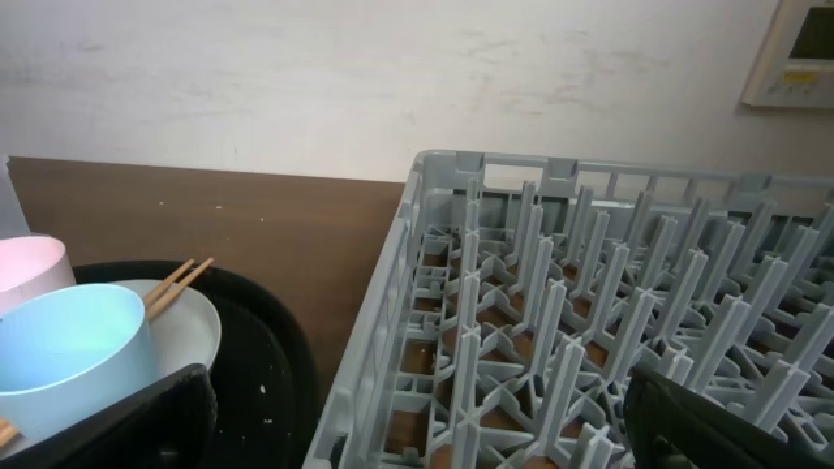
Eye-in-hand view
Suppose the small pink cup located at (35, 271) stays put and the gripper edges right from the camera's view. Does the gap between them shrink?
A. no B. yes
A.
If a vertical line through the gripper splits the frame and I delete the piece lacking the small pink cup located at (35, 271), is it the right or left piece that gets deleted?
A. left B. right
B.
